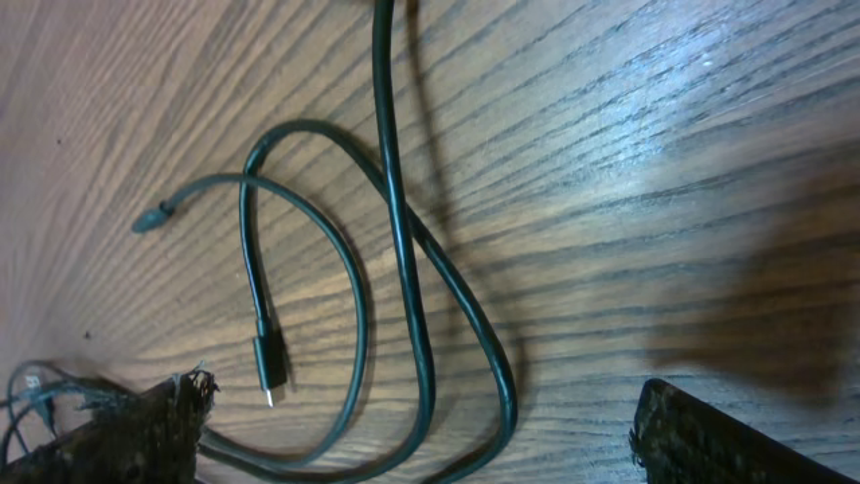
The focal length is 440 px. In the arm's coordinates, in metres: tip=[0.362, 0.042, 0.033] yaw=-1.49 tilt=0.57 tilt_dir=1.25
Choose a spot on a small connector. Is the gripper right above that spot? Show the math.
Small connector: pixel (270, 348)
Where the gripper would land: (493, 335)
Gap right in the image ≈ -0.102 m
Gap up in the image ≈ -0.032 m
Image right, in the arm's axes = (cos(yaw), sin(yaw)) = (cos(-1.49), sin(-1.49)) = (0.081, -0.997)
Image up, in the arm's axes = (-sin(yaw), cos(yaw)) = (0.997, 0.081)
Move = gap right × image right + gap up × image up = -0.102 × (0.081, -0.997) + (-0.032) × (0.997, 0.081) = (-0.040, 0.099) m
Goal = tip + move = (0.362, 0.042) + (-0.040, 0.099) = (0.322, 0.141) m
Length of the move = √((-0.040)² + 0.099²) = 0.107 m
Lined up (within 0.02 m)? 0.107 ≥ 0.02, so no
